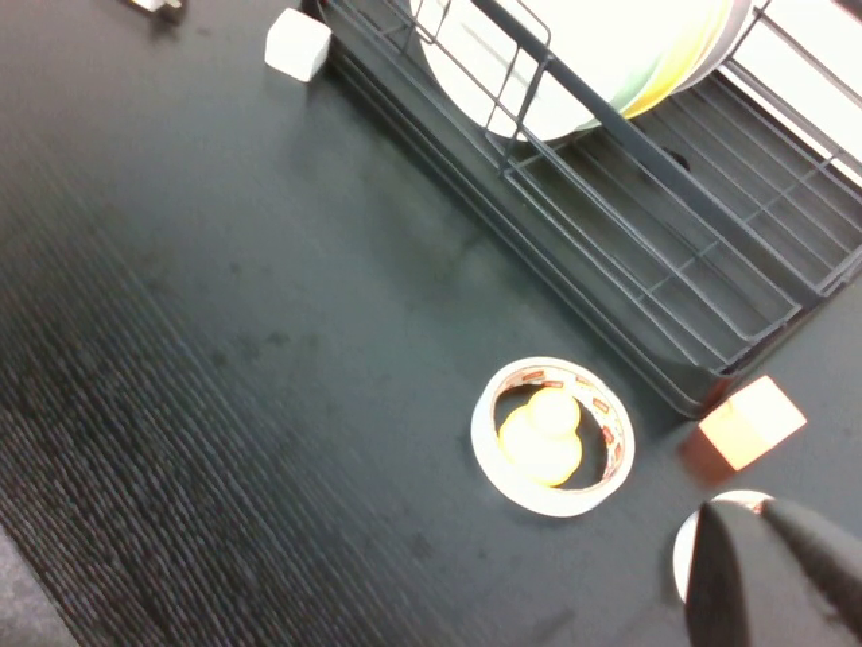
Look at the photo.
Prompt: If the photo were rotated 360 degrees, which side would the rack seen at (687, 225) end up on, left or right?
Response: right

Prompt: Looking at a transparency of this image from its reverse side, is the rack seen at (687, 225) to the left or right?
Response: left

